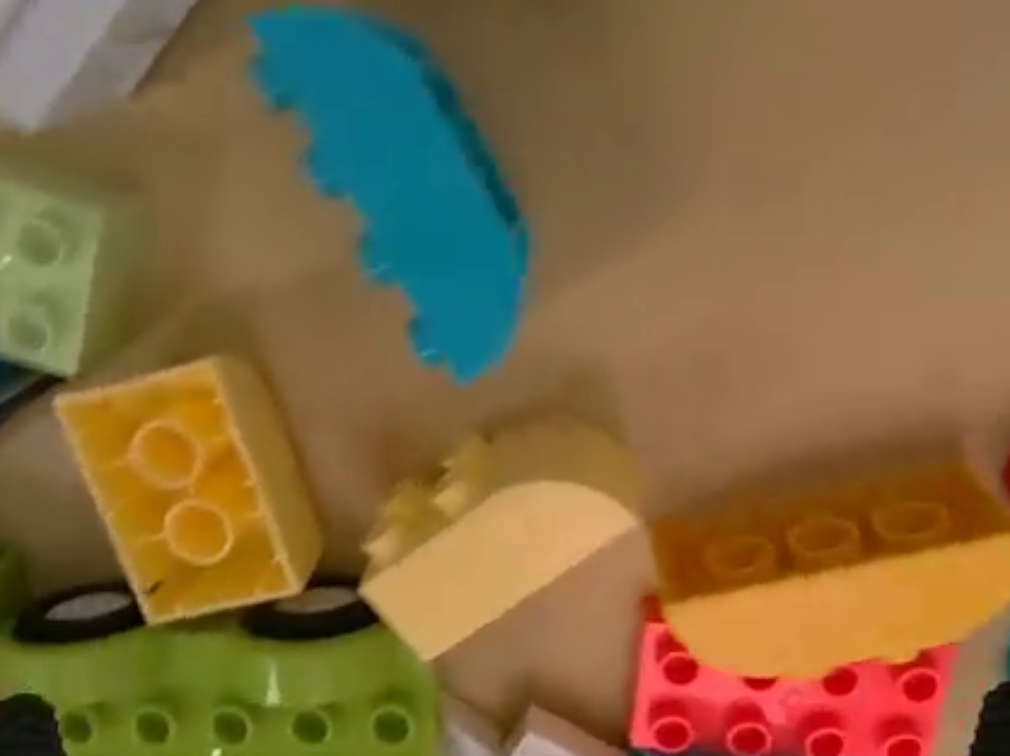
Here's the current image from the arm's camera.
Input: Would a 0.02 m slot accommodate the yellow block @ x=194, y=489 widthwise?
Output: no
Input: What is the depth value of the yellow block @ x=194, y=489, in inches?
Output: 7.0 in
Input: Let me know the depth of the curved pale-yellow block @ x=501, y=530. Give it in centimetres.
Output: 16.3 cm
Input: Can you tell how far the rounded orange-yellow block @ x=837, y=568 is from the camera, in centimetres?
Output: 16.5 cm
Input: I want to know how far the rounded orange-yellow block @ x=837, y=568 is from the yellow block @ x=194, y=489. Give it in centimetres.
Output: 11.8 cm
